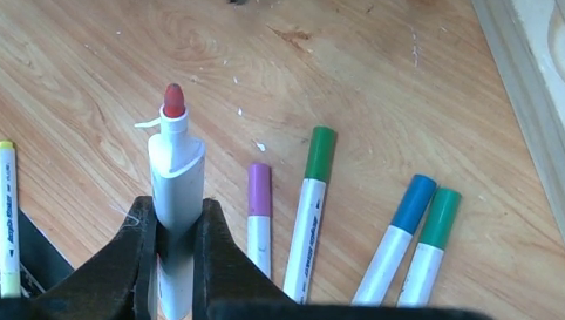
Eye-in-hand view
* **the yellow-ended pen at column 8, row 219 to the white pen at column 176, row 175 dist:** 0.272 m
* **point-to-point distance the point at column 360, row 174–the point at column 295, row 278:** 0.067 m
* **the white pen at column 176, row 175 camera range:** 0.104 m
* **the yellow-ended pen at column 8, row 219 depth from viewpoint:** 0.319 m
